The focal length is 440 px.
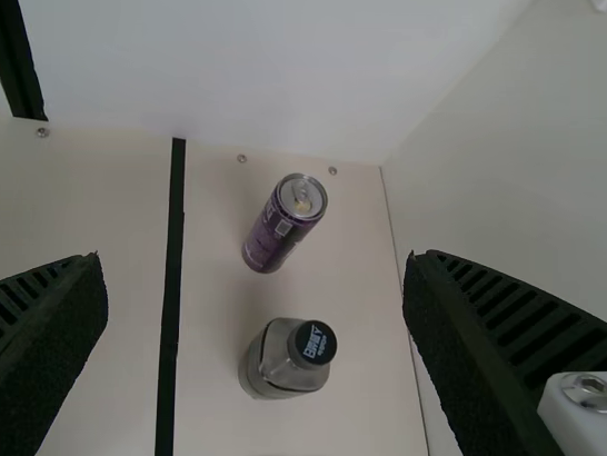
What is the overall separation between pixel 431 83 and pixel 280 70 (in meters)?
0.192

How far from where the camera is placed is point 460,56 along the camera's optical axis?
51.8 cm

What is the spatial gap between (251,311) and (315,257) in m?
0.119

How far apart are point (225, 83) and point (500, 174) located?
12.97 inches

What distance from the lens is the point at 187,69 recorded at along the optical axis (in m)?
0.495

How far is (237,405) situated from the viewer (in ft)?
1.561

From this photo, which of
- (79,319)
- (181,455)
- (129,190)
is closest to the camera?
(79,319)

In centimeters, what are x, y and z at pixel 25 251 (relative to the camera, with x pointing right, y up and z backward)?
(-30.8, -2.6, -46.8)

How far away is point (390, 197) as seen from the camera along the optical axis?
2.214 feet

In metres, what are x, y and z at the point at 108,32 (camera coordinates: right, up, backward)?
(-0.201, 0.200, -0.441)

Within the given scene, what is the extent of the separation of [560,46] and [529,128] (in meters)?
0.078

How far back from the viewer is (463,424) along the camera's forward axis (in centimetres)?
8.1

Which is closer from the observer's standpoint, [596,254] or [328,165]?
[596,254]

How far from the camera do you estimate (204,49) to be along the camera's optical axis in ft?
1.555

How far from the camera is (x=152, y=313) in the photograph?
1.599 ft

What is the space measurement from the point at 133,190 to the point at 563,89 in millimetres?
481

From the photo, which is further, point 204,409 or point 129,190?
point 129,190

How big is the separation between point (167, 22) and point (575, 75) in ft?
1.286

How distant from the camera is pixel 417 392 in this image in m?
0.561

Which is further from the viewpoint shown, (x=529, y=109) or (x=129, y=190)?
(x=129, y=190)

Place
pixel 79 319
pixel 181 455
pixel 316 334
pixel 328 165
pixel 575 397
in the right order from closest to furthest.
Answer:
pixel 575 397
pixel 79 319
pixel 316 334
pixel 181 455
pixel 328 165

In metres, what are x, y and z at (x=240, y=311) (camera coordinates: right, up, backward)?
(-0.076, -0.101, -0.524)

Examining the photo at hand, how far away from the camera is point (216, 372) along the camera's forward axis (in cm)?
48.3
